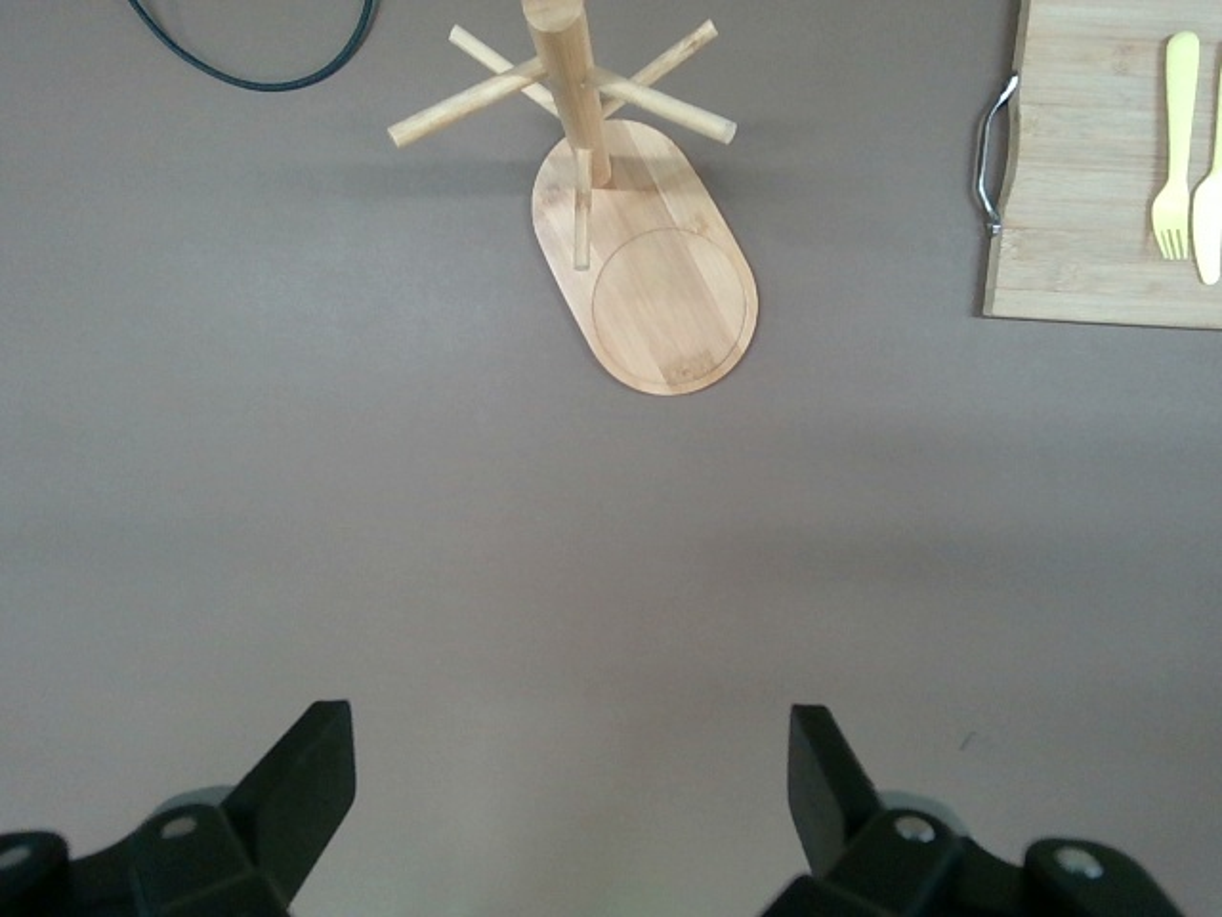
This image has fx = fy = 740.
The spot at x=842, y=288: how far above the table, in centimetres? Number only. 0.0
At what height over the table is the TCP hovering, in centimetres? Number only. 44.9
